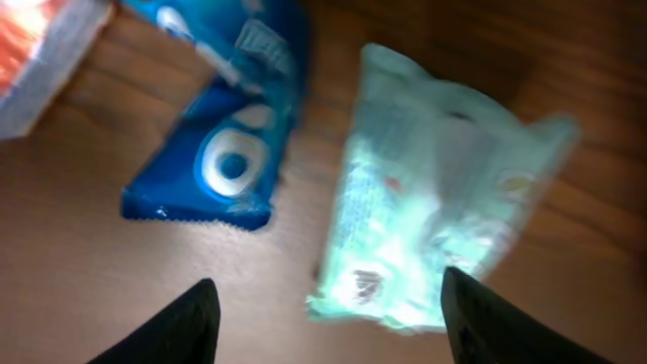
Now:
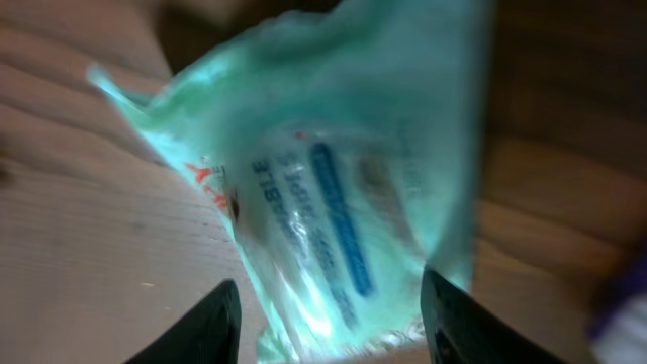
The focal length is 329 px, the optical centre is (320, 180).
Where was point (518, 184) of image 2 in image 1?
[617, 188]
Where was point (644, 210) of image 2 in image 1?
out of view
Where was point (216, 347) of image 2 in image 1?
on the gripper
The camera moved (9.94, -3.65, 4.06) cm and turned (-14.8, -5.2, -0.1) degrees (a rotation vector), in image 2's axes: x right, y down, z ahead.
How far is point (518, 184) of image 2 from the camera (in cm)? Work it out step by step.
In image 1: (617, 188)
Lens distortion: small
Without the rotation = (617, 188) rotated by (14.8, 5.2, 0.1) degrees = (686, 99)
Parallax in x = 686 - 518 = 168 px
Pixels from centre = 686 - 320 = 366 px
Depth = (focal length * move right - pixels from centre * move ahead) / parallax = (329 * 9.94 - 366 * 4.06) / 168 = (3270.26 - 1485.96) / 168 = 1784.3 / 168 = 10.6 cm
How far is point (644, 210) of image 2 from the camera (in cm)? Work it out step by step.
In image 1: out of view, so can't triangulate
Depth ≈ 10.7 cm
